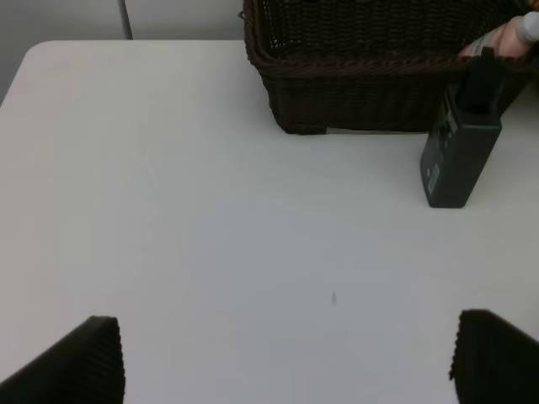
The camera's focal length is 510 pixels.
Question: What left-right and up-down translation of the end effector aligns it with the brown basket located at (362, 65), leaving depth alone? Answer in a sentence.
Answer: Move the gripper 7.7cm to the right and 1.2cm up.

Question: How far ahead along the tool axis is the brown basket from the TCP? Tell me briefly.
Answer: Estimated 36.5cm.

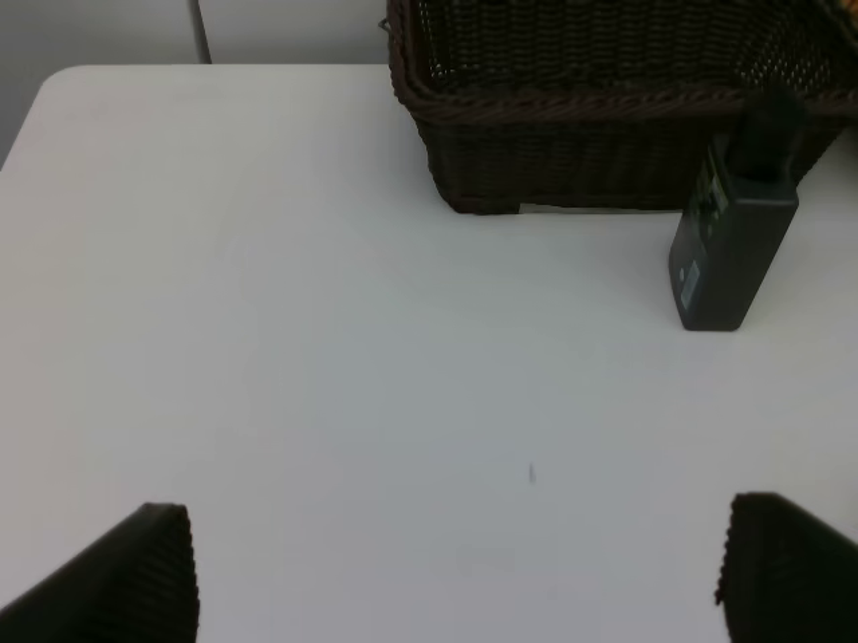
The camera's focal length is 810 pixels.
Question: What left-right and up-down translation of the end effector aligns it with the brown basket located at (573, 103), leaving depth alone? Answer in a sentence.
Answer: Move the gripper 7.5cm to the right and 1.2cm up.

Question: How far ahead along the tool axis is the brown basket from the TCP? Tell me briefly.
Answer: Estimated 36.6cm.

